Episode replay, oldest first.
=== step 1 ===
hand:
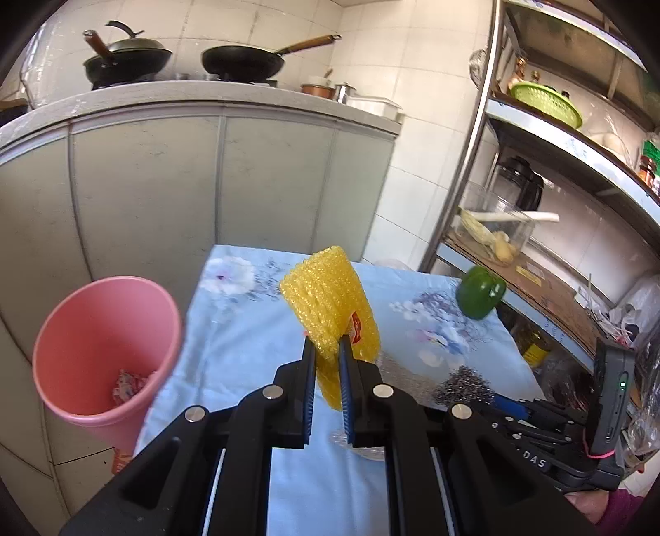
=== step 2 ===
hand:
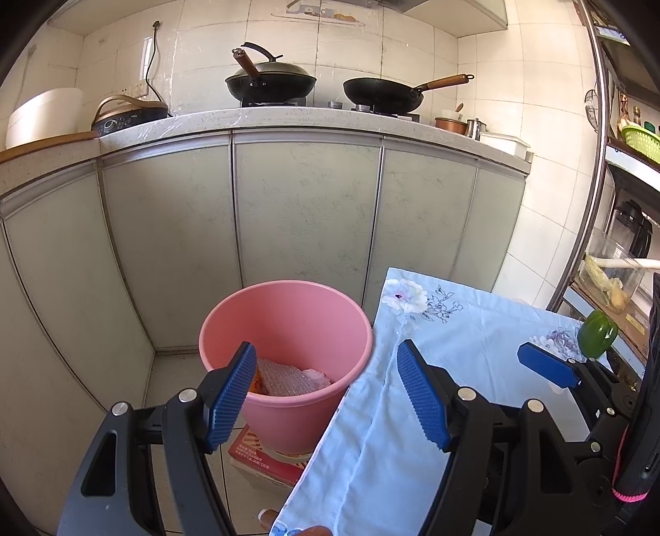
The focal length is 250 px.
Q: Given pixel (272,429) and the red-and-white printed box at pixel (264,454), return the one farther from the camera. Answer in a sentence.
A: The red-and-white printed box at pixel (264,454) is the farther one.
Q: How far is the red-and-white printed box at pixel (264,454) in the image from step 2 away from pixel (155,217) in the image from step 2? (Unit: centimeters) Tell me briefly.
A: Best guess: 60.4 centimeters.
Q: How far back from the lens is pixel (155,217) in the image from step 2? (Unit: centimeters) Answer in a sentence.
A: Pixel (155,217) in the image from step 2 sits about 53.7 centimeters away.
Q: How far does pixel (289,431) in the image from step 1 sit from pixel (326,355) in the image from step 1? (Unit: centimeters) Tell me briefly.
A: Somewhere around 5.4 centimeters.
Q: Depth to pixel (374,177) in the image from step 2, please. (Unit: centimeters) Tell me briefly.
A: 66.0 centimeters.
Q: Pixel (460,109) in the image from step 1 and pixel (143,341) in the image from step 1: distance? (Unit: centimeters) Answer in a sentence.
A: They're about 118.7 centimeters apart.
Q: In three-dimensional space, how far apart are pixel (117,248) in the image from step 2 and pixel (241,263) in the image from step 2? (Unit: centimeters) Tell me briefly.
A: approx 38.6 centimeters
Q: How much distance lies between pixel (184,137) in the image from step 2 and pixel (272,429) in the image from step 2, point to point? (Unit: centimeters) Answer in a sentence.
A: That's roughly 61.9 centimeters.
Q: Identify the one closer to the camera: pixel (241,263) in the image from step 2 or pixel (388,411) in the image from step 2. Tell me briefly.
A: Closer: pixel (388,411) in the image from step 2
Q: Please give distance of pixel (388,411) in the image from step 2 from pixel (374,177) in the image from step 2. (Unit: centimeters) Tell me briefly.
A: Roughly 60.4 centimeters.
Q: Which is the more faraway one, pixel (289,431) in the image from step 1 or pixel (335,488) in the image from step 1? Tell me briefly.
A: Probably pixel (335,488) in the image from step 1.
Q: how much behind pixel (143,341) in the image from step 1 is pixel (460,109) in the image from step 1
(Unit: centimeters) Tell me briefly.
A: Roughly 39.5 centimeters farther from the camera.
